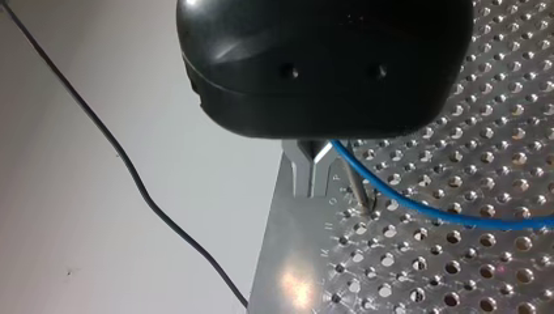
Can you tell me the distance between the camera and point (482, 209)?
0.265 meters

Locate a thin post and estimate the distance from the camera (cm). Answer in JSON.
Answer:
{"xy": [358, 191], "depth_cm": 26.5}

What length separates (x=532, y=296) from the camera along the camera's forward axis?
23.3 centimetres

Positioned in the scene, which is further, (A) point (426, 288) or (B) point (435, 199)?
(B) point (435, 199)

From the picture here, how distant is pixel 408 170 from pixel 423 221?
0.134 feet

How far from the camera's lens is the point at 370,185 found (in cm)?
29.3

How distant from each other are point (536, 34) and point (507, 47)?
0.024 m

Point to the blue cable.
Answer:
(443, 216)

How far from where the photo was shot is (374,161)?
303mm

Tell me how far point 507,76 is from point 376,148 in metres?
0.111

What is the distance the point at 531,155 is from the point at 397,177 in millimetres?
88

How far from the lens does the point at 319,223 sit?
0.294 meters

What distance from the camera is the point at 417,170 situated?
28.9 centimetres

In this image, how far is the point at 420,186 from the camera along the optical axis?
28.3 cm

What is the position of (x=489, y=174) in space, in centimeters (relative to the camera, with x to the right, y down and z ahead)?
(14.2, 0.4, 27.2)

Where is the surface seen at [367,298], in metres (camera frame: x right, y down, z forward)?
(0.056, 0.085, 0.261)

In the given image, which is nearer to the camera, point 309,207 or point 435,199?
point 435,199

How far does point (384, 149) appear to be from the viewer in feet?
0.999

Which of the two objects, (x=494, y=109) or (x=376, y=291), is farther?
(x=494, y=109)
